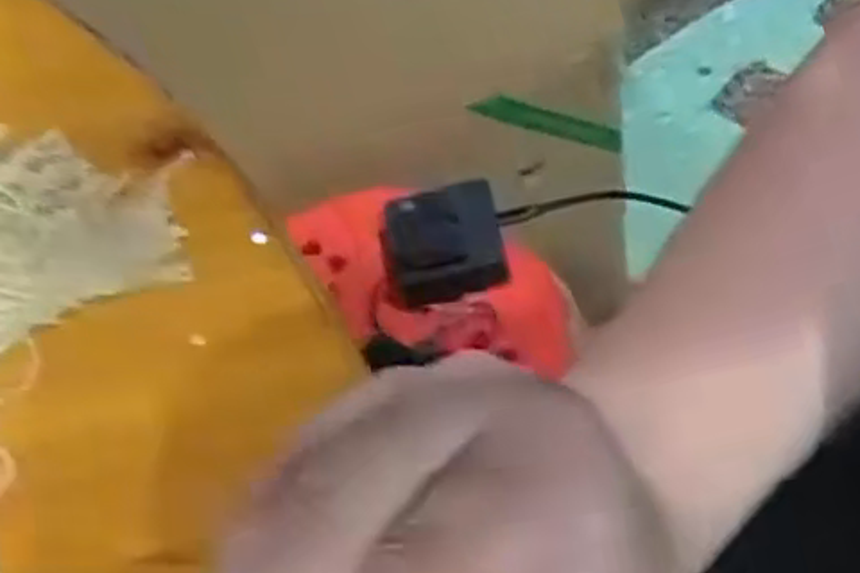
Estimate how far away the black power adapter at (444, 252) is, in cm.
73.1
